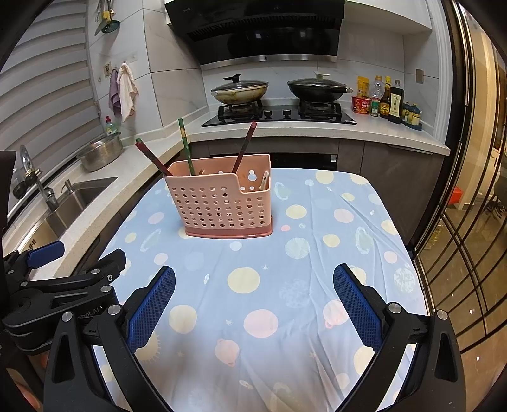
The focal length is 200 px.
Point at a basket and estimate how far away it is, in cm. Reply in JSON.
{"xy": [221, 203], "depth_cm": 33.0}
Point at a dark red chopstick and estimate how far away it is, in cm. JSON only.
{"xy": [254, 123], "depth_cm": 25.7}
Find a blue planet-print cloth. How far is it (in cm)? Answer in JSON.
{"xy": [254, 331], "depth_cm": 23.9}
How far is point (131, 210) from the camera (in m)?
0.525
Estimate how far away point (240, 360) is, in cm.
20.6
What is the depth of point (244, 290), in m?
0.292
